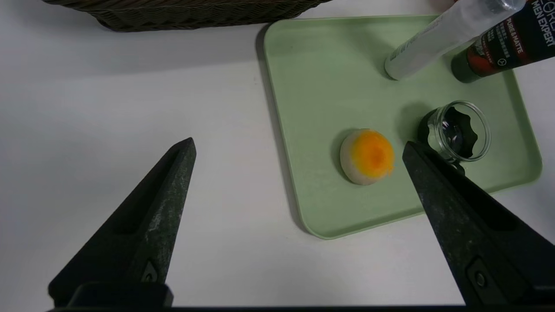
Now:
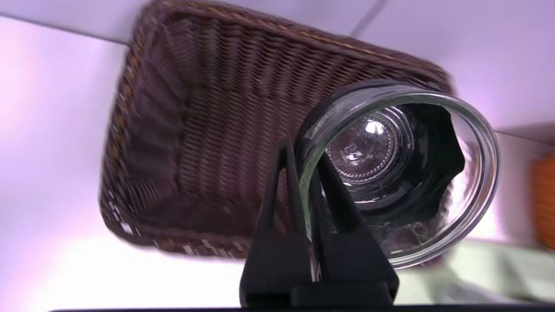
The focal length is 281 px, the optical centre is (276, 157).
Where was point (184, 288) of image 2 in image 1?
[147, 105]
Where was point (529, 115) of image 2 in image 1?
out of view
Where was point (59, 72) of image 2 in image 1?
out of view
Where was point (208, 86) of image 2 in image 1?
out of view
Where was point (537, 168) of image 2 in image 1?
out of view
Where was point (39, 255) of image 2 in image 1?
out of view
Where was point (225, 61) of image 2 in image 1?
out of view
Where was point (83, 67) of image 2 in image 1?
out of view
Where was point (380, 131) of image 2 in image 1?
out of view
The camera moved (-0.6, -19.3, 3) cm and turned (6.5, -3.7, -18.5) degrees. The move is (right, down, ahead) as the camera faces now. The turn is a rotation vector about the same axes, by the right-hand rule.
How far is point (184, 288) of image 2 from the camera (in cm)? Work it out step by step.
Same point in image 1: (147, 105)
Lens distortion: small
Without the rotation = (147, 105) rotated by (-6.5, 3.7, 18.5) degrees = (187, 104)
Disparity in y = 104 - 288 = -184 px
Pixels from centre = 104 - 157 = -53 px
Depth = (focal length * move down - pixels from centre * move ahead) / disparity = (281 * (-19.3) - (-53) * 3) / (-184) = (-5423.3 - (-159)) / (-184) = -5264.3 / (-184) = 28.6 cm
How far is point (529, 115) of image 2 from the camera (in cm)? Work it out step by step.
Same point in image 1: out of view, so can't triangulate
Depth ≈ 36.0 cm
